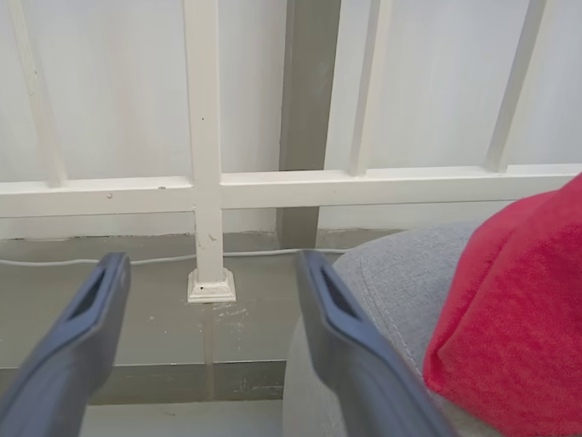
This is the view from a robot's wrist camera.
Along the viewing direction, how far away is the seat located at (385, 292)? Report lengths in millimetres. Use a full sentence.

Measured from the camera, the seat located at (385, 292) is 268 millimetres away.

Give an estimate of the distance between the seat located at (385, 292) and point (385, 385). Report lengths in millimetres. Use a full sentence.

The estimated distance from point (385, 385) to the seat located at (385, 292) is 197 millimetres.

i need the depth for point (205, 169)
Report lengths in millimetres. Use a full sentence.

From the lens, point (205, 169) is about 538 millimetres away.

